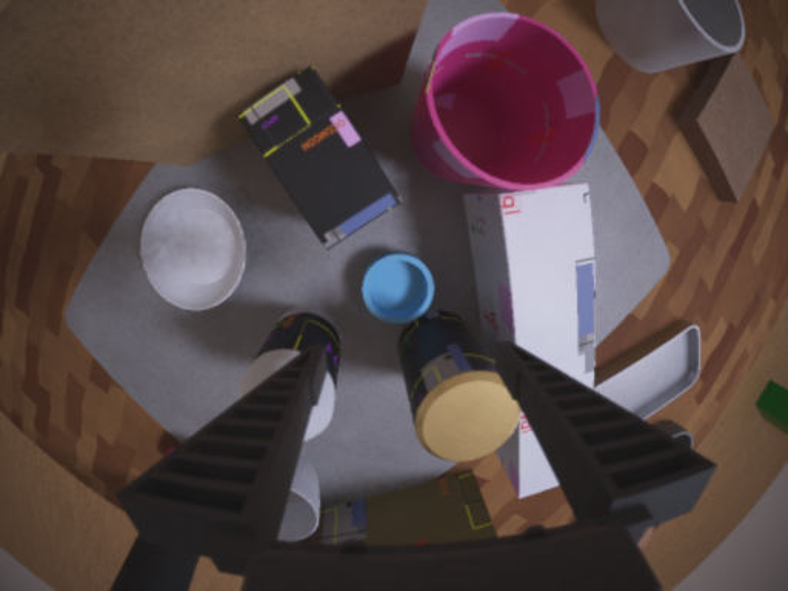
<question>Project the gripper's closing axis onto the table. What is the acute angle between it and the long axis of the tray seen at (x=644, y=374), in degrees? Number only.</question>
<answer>23</answer>
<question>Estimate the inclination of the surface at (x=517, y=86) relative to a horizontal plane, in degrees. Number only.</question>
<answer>86</answer>
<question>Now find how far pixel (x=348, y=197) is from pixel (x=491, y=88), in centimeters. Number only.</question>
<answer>15.4</answer>
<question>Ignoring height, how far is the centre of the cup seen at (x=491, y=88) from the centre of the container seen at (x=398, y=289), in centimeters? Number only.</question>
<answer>13.1</answer>
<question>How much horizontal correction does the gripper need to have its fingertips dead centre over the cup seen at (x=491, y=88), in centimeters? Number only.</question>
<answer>13.0</answer>
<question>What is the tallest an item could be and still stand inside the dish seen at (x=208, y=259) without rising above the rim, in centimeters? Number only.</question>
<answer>2.2</answer>
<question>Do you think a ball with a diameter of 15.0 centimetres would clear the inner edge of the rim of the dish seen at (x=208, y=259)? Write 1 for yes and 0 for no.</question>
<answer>0</answer>
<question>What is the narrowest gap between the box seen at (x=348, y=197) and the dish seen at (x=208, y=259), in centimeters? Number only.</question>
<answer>5.8</answer>
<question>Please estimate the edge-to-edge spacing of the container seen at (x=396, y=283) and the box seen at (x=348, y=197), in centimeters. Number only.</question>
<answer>3.4</answer>
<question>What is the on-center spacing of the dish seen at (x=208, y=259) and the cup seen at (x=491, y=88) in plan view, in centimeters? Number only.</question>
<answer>23.0</answer>
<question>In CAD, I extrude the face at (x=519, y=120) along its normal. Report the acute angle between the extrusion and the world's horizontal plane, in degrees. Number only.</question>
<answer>4</answer>
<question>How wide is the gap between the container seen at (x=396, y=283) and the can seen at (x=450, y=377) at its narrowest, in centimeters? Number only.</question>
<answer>0.6</answer>
